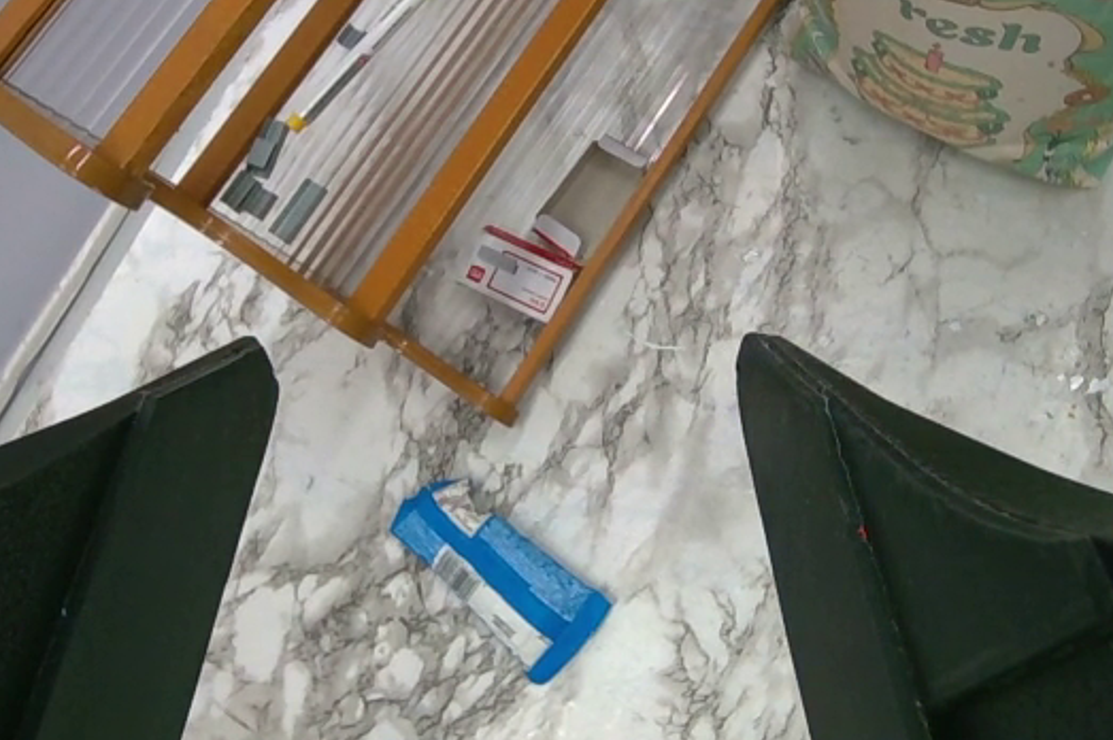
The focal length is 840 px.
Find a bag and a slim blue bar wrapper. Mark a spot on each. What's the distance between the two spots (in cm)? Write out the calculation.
Bag: pixel (984, 7), depth ≈ 35.2 cm
Slim blue bar wrapper: pixel (499, 577), depth ≈ 47.6 cm
Difference in the image plane ≈ 36.0 cm
Depth difference = 47.6 − 35.2 = 12.4 cm
Total distance = √(difference in the image plane² + depth difference²) = √(36.0² + 12.4²) = 38.1 cm
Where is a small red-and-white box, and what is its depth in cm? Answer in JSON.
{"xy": [520, 273], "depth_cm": 52.9}
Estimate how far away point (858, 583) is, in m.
0.10
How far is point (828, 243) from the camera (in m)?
0.51
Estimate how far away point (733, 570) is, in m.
0.47
